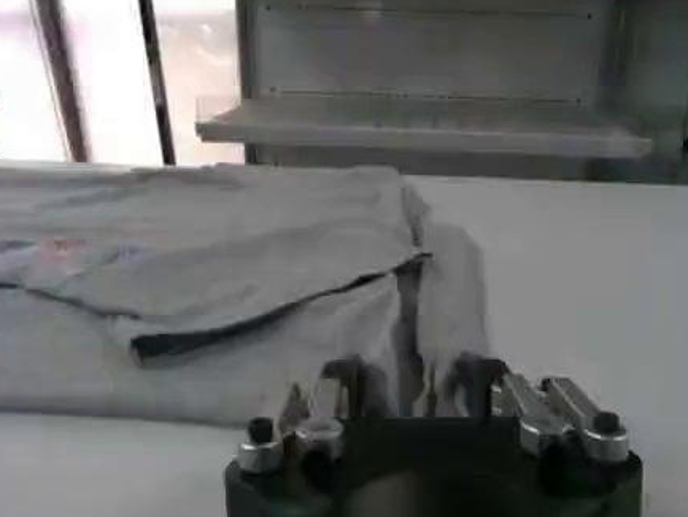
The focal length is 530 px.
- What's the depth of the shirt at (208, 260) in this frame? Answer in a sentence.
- From the lens, the shirt at (208, 260) is about 32.5 centimeters away.
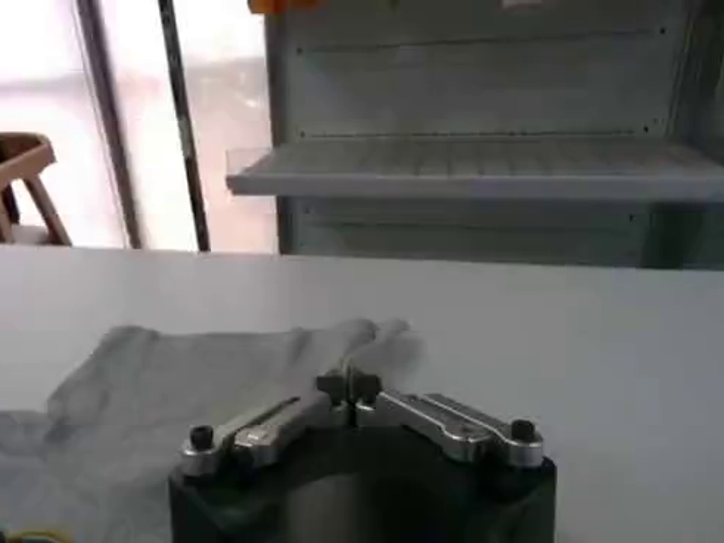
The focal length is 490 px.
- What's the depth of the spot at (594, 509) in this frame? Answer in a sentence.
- From the lens, the spot at (594, 509) is about 15.9 centimeters away.
